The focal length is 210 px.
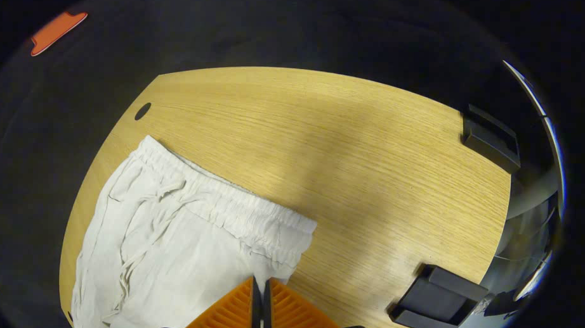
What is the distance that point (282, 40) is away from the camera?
1.873 feet

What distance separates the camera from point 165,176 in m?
0.220

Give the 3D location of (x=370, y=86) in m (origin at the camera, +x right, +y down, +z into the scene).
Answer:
(0.095, -0.106, 0.213)

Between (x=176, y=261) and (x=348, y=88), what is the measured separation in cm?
28.8

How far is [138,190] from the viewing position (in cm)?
22.3

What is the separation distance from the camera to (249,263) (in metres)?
0.148

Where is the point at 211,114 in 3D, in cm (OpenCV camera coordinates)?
(-10.9, -8.2, 26.3)

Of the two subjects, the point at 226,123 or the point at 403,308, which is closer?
the point at 403,308

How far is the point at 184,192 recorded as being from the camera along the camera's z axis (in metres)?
0.202

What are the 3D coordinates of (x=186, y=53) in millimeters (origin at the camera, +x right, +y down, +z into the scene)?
(-302, -416, 492)

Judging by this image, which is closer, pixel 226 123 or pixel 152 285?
pixel 152 285

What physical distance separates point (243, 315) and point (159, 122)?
363 millimetres

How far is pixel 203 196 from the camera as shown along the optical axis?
19.3 centimetres

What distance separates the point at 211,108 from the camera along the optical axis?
0.892 ft

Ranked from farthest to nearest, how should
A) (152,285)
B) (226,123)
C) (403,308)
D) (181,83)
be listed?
(181,83) → (226,123) → (152,285) → (403,308)

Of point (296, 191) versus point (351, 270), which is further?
point (296, 191)

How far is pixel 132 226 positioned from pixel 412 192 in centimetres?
32.2

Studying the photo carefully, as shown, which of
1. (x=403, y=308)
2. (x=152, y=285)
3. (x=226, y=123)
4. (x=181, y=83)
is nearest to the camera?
(x=403, y=308)

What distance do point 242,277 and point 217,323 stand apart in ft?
0.256

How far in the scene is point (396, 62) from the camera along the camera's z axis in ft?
2.292

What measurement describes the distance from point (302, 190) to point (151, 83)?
0.579 m

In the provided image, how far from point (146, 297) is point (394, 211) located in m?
0.283

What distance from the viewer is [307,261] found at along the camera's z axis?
14.4 centimetres
